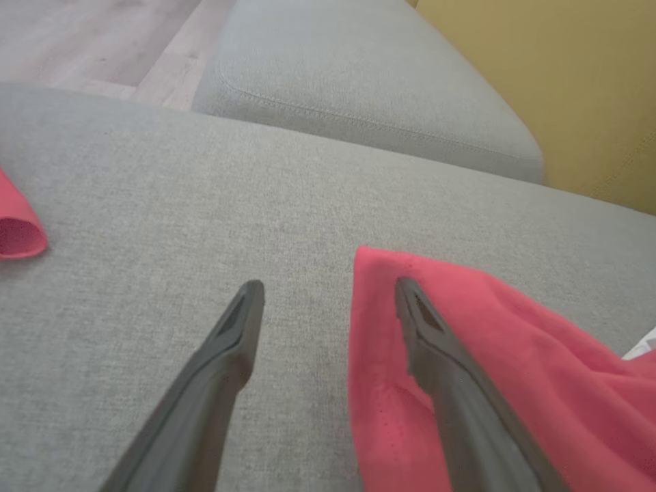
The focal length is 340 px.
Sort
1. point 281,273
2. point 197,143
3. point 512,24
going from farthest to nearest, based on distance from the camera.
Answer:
point 512,24 → point 197,143 → point 281,273

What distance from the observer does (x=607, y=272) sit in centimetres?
25.8

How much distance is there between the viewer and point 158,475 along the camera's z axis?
0.05 metres

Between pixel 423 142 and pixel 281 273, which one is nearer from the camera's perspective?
pixel 281 273

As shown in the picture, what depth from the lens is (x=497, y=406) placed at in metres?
0.06

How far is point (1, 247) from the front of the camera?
0.14 m

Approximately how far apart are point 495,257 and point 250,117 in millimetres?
338

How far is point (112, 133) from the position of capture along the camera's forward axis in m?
0.23

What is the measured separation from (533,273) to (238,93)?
388 millimetres

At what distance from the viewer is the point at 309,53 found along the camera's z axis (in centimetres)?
49.6

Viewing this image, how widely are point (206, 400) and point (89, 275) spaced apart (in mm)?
122

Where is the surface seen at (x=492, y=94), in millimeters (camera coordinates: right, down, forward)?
(316, -292, 648)

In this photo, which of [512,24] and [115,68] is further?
[115,68]

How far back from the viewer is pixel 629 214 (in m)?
0.39

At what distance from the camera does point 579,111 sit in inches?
21.99

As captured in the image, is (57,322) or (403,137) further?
(403,137)

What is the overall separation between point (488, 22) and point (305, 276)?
3.152 ft

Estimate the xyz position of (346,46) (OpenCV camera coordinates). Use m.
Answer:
(0.030, -0.322, 0.547)

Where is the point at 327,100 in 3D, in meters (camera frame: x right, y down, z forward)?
(-0.001, -0.192, 0.447)

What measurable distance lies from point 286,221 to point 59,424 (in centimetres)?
14.2

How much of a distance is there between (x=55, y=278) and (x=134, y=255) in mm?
34

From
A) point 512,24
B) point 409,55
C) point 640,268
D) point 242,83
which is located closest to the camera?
point 640,268

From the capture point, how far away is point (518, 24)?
72.8cm
